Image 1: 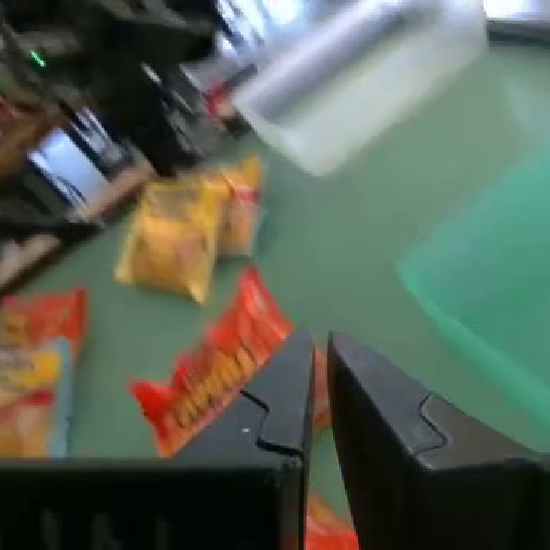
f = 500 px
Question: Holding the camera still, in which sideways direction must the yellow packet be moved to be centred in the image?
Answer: right

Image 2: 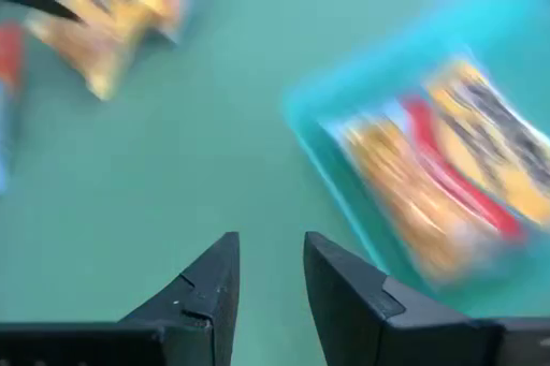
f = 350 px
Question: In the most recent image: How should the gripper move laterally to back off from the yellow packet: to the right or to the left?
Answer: left

